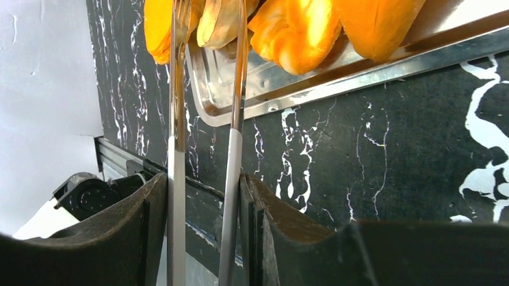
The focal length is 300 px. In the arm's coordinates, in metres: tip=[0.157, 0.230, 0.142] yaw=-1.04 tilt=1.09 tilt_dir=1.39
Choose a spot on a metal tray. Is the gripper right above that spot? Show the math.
Metal tray: at (458, 32)
Where the gripper would land: (204, 179)
Gap right in the picture ≈ 0.058 m
Gap up in the picture ≈ 0.074 m
Picture right, in the arm's axes = (cos(yaw), sin(yaw)) = (cos(-1.04), sin(-1.04)) = (0.506, -0.862)
Picture up, in the arm's axes = (-sin(yaw), cos(yaw)) = (0.862, 0.506)
Move = gap right × picture right + gap up × picture up = 0.058 × (0.506, -0.862) + 0.074 × (0.862, 0.506) = (0.093, -0.013) m
New position = tip + move = (0.157, 0.230) + (0.093, -0.013) = (0.250, 0.217) m
Distance to move = √(0.093² + (-0.013)²) = 0.094 m
Lined up (within 0.02 m)? 0.094 ≥ 0.02, so no
